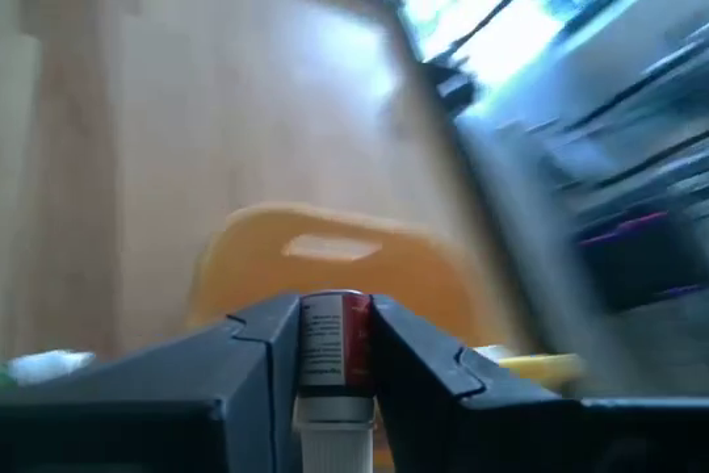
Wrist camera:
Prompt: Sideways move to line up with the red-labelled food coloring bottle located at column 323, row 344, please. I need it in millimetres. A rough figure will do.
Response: 5 to the left

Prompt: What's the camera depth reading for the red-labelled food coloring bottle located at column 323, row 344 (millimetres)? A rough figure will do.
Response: 91

